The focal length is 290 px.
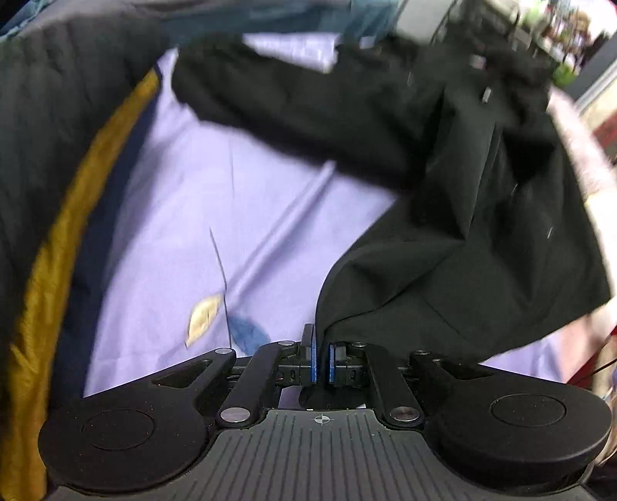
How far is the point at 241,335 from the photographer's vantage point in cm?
26.4

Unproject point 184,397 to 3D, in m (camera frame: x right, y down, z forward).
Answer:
(-0.035, 0.037, 0.066)

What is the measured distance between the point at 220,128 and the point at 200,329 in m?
0.26

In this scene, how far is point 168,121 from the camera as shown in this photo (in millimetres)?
329

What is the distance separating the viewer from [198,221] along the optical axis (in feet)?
0.96

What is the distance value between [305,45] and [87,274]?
51.0cm

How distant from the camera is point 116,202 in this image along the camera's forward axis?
267mm

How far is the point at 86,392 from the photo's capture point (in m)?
0.20

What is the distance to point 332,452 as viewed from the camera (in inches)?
1.99

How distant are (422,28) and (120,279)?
169.8 cm

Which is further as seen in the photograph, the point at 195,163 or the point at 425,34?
the point at 425,34

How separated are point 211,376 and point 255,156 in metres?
0.30

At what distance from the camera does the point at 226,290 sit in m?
0.28

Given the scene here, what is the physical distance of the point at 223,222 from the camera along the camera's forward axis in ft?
0.98

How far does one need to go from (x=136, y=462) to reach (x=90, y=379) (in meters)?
0.27

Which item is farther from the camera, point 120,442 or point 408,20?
point 408,20

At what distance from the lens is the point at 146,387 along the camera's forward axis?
6.6cm

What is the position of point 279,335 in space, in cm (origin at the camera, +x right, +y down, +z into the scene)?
(-3.3, 7.2, 27.0)

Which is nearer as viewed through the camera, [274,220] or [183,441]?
[183,441]

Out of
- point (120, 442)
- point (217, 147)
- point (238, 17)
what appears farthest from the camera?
point (238, 17)

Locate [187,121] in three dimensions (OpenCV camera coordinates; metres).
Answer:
(-0.173, -0.191, 0.335)

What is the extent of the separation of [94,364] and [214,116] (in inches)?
13.04

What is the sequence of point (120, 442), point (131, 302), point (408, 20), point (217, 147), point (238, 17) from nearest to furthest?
point (120, 442) → point (131, 302) → point (217, 147) → point (238, 17) → point (408, 20)
